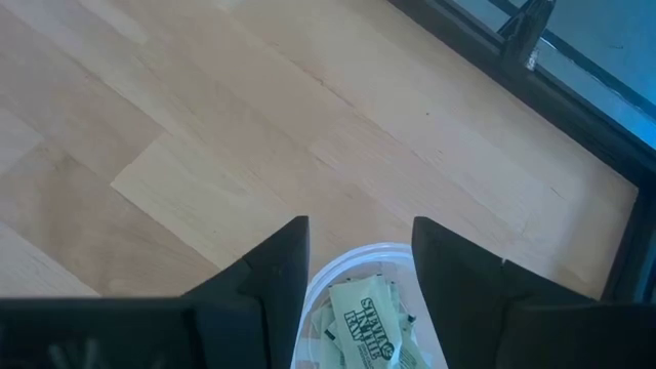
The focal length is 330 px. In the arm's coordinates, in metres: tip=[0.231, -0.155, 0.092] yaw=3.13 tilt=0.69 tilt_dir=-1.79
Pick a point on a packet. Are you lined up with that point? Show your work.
Packet: at (361, 298)
Going straight down, the gripper lands at: (327, 260)
Error right in the image ≈ 0.023 m
Error up in the image ≈ -0.019 m
Image right, in the arm's axes = (cos(yaw), sin(yaw)) = (cos(3.13), sin(3.13)) = (-1.000, 0.012)
Image up, in the arm's axes = (-sin(yaw), cos(yaw)) = (-0.012, -1.000)
Move = error right × image right + error up × image up = 0.023 × (-1.000, 0.012) + (-0.019) × (-0.012, -1.000) = (-0.023, 0.019) m
Target = tip + move = (0.231, -0.155) + (-0.023, 0.019) = (0.208, -0.136) m
Distance to move = √((-0.023)² + 0.019²) = 0.030 m
Lined up (within 0.02 m)? 0.030 ≥ 0.02, so no
